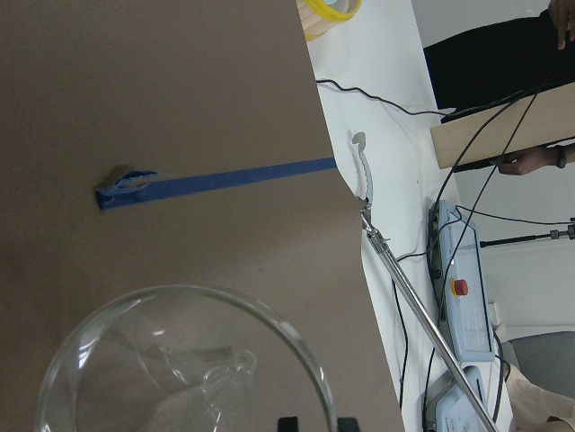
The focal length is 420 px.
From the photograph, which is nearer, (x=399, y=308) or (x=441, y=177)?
(x=399, y=308)

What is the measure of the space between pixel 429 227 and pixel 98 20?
2.251ft

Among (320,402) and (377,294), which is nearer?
(320,402)

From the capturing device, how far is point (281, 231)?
0.293m

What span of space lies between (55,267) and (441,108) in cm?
99.6

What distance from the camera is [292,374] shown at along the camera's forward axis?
27.8 cm

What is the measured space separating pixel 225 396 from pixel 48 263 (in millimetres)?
120

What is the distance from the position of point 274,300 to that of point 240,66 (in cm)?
16.3

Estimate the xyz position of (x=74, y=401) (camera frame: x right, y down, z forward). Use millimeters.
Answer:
(-89, 77, 174)

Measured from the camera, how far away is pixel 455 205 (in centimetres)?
84.3

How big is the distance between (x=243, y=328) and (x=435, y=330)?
460 millimetres

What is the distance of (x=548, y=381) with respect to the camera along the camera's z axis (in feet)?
4.953

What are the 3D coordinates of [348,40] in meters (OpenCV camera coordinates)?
(0.097, -0.285, 0.670)

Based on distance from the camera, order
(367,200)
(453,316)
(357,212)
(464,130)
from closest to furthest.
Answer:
(357,212)
(367,200)
(453,316)
(464,130)

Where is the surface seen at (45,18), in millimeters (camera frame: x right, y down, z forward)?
(-111, -92, 191)

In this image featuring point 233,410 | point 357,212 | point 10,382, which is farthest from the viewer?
point 357,212

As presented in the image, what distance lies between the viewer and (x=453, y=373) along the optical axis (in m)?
0.643

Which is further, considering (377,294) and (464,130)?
(464,130)

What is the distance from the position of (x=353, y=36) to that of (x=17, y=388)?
0.679 m

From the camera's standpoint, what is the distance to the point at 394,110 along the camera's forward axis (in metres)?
0.768

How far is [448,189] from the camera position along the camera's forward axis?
0.909 meters

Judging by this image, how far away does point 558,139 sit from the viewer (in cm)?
76.6

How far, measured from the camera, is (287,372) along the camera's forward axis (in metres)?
0.276
